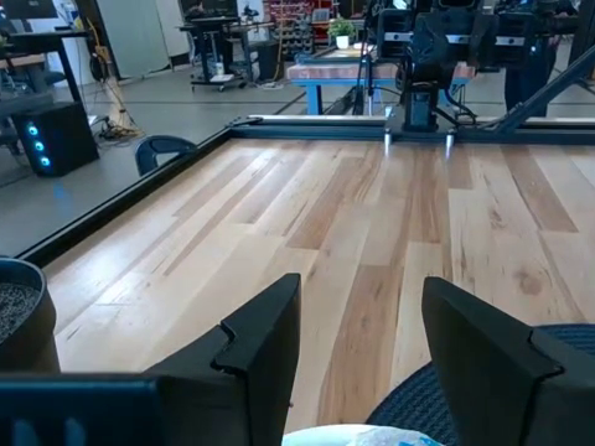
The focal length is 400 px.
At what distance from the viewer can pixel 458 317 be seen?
0.268 feet

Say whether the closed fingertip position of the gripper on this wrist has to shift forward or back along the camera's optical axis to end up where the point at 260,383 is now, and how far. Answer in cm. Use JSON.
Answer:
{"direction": "back", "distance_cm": 4.3}

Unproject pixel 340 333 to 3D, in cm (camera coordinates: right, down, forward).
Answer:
(3.4, 8.7, 31.1)

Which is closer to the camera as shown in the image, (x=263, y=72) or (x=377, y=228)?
(x=377, y=228)

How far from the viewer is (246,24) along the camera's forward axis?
455.3cm

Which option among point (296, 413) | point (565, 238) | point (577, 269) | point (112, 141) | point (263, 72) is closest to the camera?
point (296, 413)

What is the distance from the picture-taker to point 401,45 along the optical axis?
518 mm

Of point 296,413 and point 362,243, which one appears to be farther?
point 362,243

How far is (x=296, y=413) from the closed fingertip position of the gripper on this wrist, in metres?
0.179

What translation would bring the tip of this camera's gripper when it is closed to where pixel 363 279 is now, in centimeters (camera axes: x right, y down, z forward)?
(4.2, 3.3, 26.2)

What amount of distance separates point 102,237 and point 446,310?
47.9cm

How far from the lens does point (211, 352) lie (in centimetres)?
6.5

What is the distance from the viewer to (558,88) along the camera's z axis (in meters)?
0.609

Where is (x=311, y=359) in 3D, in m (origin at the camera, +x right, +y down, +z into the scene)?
(0.011, 0.100, 0.291)

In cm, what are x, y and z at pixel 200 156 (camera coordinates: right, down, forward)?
(-16.8, -11.6, 72.3)

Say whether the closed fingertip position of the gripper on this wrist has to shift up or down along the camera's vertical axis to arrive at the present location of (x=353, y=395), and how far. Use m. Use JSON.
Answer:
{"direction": "down", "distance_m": 0.094}

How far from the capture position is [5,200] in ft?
9.442

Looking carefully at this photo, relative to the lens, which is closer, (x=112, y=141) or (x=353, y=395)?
(x=353, y=395)

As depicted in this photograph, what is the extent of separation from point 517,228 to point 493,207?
5.5cm

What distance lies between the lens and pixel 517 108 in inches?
25.57

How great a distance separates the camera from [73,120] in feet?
10.664

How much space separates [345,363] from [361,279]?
0.101 m

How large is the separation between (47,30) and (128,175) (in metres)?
1.729

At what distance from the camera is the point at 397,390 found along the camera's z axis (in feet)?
0.842

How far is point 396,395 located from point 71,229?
15.82 inches

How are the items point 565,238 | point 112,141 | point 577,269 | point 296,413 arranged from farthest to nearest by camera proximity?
point 112,141 > point 565,238 > point 577,269 > point 296,413

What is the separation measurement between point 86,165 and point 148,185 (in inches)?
125.75
